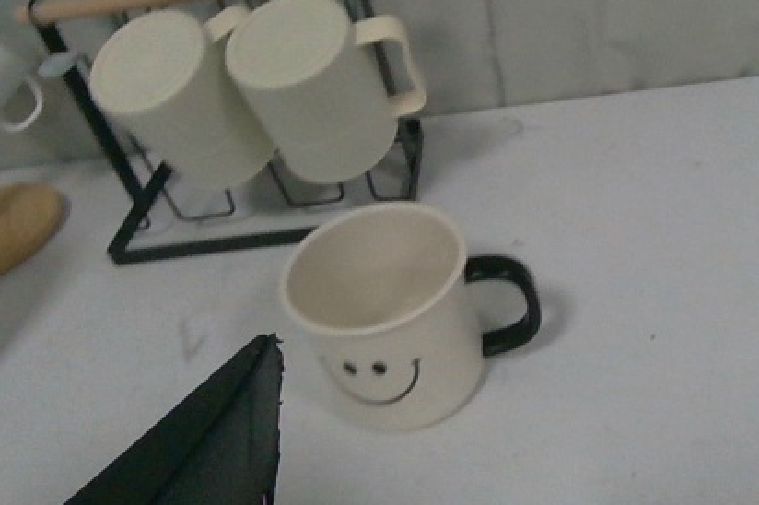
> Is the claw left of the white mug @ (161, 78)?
No
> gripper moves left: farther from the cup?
No
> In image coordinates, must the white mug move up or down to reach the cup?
Down
